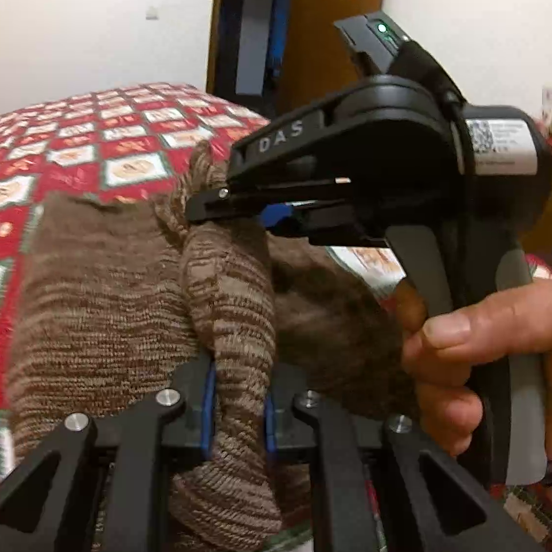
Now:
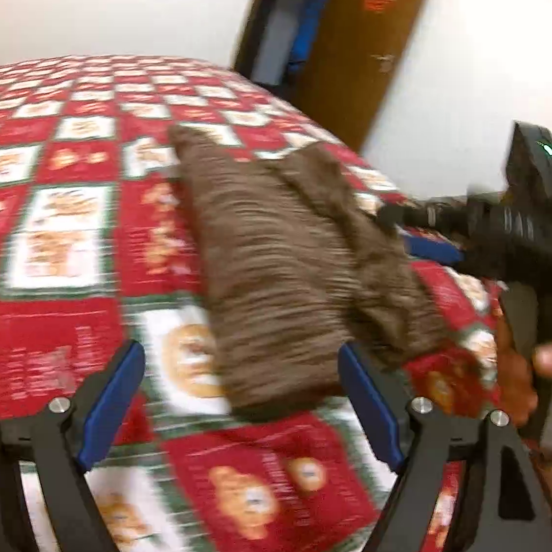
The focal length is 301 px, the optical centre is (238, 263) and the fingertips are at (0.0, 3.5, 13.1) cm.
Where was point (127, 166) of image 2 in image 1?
[26, 237]
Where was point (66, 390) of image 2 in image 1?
out of view
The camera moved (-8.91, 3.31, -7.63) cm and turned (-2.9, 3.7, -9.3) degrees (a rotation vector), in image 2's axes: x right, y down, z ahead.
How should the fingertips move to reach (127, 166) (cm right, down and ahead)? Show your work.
Same point in image 1: (26, 237)
Lens distortion: too large to triangulate
Estimated depth ≈ 29.5 cm
Right of the camera ≈ -11.9 cm
Down from the camera ≈ -10.4 cm
Offset = (right, down, depth) - fingertips = (-11.9, -10.4, 29.5) - (0.0, 3.5, 13.1) = (-11.9, -13.9, 16.4) cm
Between the fingers? no
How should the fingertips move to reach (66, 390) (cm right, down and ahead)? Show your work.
Same point in image 1: out of view, so can't triangulate
Estimated depth ≈ 12.8 cm
Right of the camera ≈ -9.0 cm
Down from the camera ≈ 6.7 cm
Offset = (right, down, depth) - fingertips = (-9.0, 6.7, 12.8) - (0.0, 3.5, 13.1) = (-9.0, 3.2, -0.3) cm
Between the fingers? no
